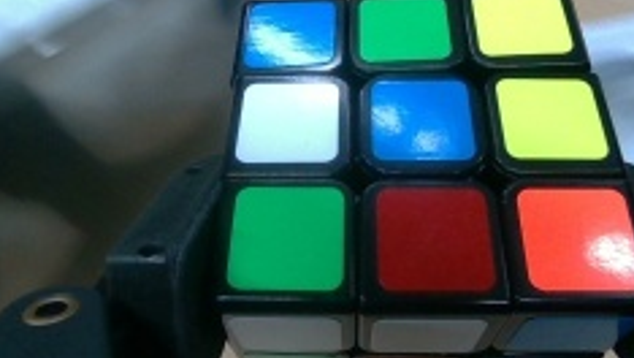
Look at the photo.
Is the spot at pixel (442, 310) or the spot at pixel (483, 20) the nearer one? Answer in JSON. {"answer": "spot at pixel (442, 310)"}
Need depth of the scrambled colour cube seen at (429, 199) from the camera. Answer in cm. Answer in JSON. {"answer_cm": 8.2}
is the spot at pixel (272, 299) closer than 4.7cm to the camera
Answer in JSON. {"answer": false}
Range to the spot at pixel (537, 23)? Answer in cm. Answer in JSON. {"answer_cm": 9.5}
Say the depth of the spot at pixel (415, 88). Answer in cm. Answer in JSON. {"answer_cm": 9.2}
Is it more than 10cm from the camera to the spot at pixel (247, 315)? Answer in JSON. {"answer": false}
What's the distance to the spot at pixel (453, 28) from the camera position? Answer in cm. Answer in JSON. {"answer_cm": 9.6}
